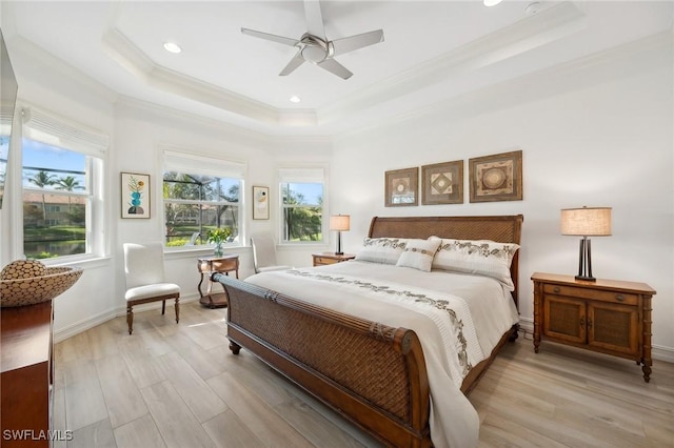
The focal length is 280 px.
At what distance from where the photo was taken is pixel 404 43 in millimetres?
2789

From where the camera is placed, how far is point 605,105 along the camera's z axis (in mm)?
2732

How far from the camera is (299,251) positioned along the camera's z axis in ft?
17.5

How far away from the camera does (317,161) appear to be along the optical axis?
5297 mm

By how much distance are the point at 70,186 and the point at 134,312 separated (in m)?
1.76

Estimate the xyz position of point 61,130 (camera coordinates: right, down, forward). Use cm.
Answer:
(-286, -97, 289)

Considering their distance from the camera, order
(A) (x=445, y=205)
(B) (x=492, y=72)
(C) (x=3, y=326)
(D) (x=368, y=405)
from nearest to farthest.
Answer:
(C) (x=3, y=326), (D) (x=368, y=405), (B) (x=492, y=72), (A) (x=445, y=205)

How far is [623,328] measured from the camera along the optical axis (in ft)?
7.40

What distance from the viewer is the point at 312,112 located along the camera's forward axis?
4.55 meters

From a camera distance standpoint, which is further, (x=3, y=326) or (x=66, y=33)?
(x=66, y=33)

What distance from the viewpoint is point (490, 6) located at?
91.7 inches

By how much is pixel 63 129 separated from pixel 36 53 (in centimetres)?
69

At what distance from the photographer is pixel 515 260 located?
9.96 ft

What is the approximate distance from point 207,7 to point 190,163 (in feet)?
8.04

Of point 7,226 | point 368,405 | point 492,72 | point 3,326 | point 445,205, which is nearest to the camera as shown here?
point 3,326

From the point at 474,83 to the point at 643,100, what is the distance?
1488mm

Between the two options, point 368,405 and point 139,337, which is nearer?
point 368,405

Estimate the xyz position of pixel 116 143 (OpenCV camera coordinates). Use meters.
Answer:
(-2.87, -1.05, 3.63)

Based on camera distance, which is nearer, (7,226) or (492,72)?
(7,226)

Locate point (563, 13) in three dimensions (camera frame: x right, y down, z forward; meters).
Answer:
(1.93, -1.80, 2.37)

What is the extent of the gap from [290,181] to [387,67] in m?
2.78

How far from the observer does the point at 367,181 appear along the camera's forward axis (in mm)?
4777

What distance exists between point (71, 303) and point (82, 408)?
165 centimetres
